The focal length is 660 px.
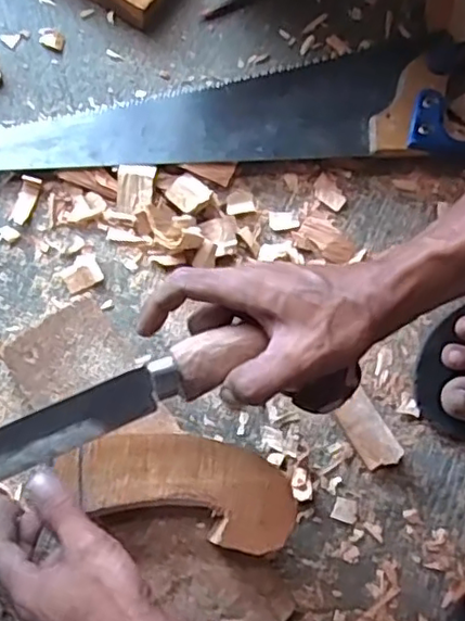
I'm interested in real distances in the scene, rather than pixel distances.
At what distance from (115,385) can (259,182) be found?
9.72 inches

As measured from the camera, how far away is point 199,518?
0.483m

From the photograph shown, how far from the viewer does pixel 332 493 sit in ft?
1.729

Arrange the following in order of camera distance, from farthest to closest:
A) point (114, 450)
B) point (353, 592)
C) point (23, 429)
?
point (353, 592)
point (114, 450)
point (23, 429)

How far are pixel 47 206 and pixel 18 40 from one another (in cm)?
15.8

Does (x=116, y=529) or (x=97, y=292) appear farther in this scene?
(x=97, y=292)

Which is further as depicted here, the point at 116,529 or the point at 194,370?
the point at 116,529

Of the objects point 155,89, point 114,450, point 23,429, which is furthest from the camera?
point 155,89

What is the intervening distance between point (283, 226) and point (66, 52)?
0.247m

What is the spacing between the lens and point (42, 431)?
14.87 inches

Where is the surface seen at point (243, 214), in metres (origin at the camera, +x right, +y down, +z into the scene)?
(0.008, -0.081, 0.554)

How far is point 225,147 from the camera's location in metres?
0.548

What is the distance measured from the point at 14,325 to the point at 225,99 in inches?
10.15

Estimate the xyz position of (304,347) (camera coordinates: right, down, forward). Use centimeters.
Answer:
(3.9, 2.1, 38.4)

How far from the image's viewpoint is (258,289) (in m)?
0.392

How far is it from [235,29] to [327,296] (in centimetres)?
32.3

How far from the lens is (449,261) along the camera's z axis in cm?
38.3

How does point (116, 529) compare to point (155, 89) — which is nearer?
point (116, 529)

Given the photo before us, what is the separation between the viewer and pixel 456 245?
380 mm

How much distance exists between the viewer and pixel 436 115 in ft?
1.839

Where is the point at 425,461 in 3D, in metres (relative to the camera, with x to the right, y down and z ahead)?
(0.147, 0.116, 0.541)

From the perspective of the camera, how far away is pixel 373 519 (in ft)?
1.734

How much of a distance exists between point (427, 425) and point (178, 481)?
0.680ft
